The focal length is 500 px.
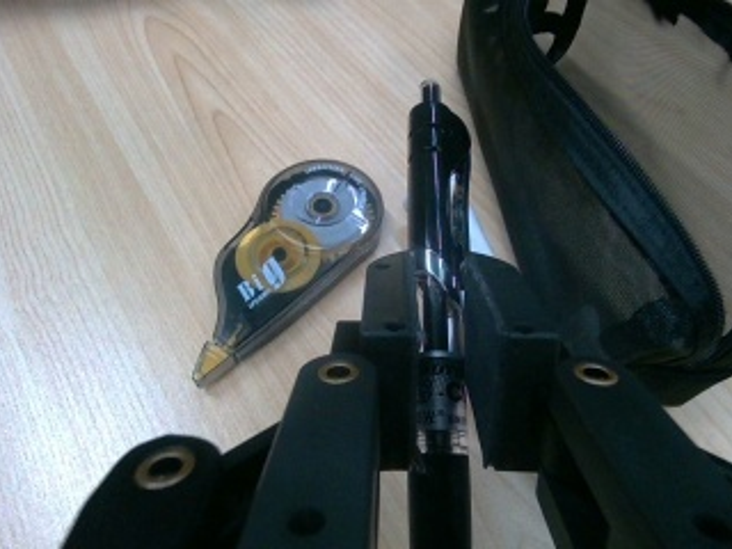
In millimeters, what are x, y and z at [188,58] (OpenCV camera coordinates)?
(-92, -113, 263)

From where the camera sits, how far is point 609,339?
0.449 ft

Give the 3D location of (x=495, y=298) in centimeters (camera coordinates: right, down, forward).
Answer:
(2.3, 0.4, 8.6)

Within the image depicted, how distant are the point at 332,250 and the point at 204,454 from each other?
0.131 m

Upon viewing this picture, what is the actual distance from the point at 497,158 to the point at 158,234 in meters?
0.138

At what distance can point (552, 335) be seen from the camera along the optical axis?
7.4 centimetres

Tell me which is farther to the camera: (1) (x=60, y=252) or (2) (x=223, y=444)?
(1) (x=60, y=252)

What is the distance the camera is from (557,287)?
15.9 cm

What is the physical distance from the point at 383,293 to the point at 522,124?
0.104 metres

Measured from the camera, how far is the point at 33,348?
172 millimetres

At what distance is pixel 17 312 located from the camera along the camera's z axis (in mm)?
179

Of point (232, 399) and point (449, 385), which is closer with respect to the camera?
point (449, 385)

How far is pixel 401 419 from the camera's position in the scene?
8.0cm

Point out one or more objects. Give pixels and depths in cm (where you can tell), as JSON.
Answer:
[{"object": "correction tape dispenser", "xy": [287, 250], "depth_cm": 18.5}, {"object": "black pen", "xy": [438, 181]}]

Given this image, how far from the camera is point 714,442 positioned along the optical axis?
6.62 inches

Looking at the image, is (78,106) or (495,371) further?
(78,106)

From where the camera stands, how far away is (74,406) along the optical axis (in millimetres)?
163

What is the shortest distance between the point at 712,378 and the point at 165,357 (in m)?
0.177
